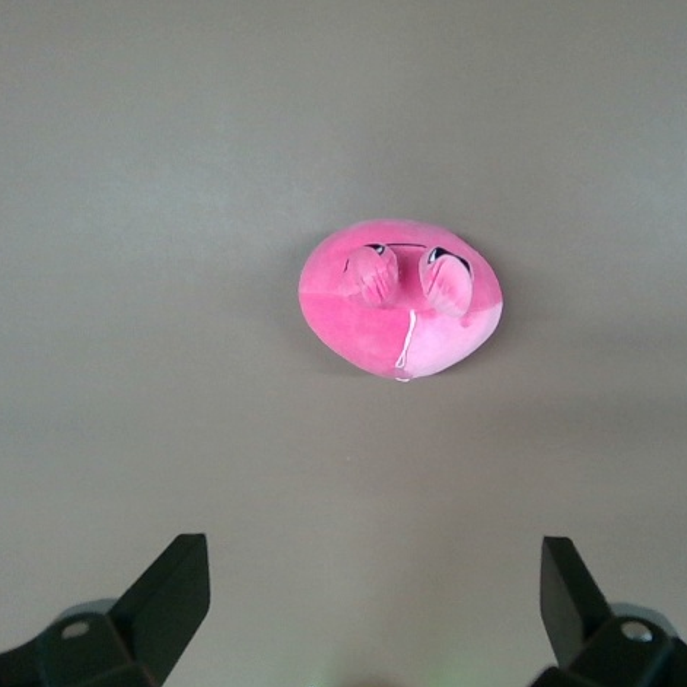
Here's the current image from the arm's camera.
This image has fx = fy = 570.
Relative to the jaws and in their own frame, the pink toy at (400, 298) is 0.002 m to the right, 0.083 m up and 0.322 m forward.
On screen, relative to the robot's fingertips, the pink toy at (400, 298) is higher.
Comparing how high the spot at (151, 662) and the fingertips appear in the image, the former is lower.
